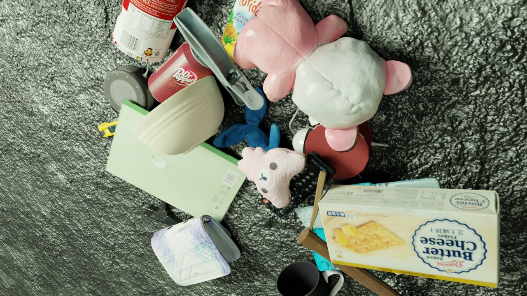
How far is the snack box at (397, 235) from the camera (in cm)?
48.9
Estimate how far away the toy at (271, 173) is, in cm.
54.8
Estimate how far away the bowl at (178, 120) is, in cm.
58.5
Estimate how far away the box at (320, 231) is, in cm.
58.8
